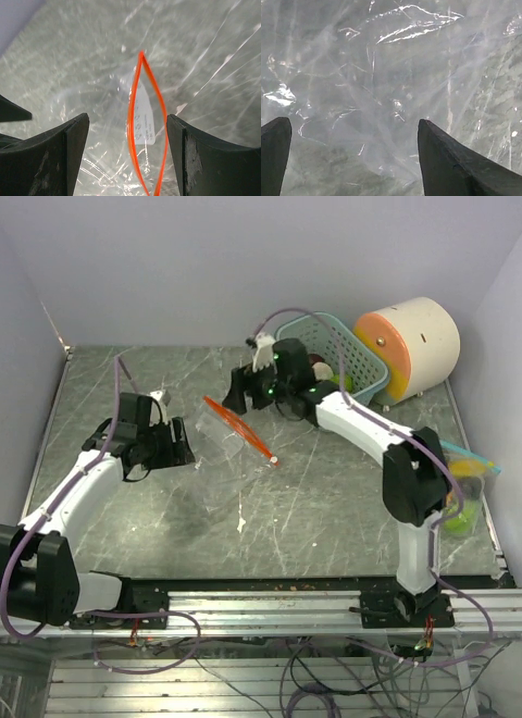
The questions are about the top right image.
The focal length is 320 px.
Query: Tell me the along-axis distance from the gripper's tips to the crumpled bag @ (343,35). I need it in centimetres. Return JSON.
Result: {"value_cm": 11}
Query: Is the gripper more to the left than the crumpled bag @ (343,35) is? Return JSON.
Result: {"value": false}
